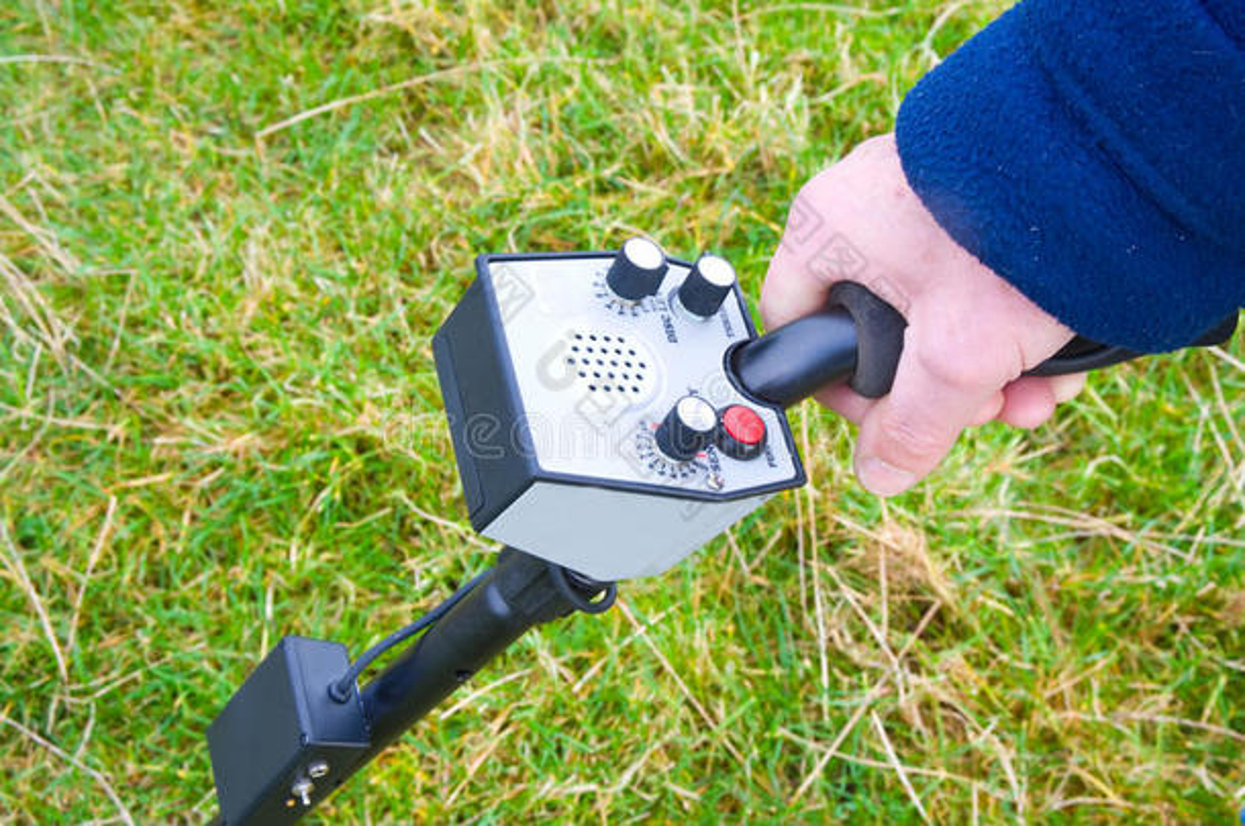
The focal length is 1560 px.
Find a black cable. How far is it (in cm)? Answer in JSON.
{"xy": [394, 639], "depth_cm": 82.3}
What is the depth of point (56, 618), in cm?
108.5
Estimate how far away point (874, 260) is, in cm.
79.1
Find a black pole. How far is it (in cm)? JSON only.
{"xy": [464, 643], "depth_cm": 81.8}
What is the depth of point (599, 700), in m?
1.094
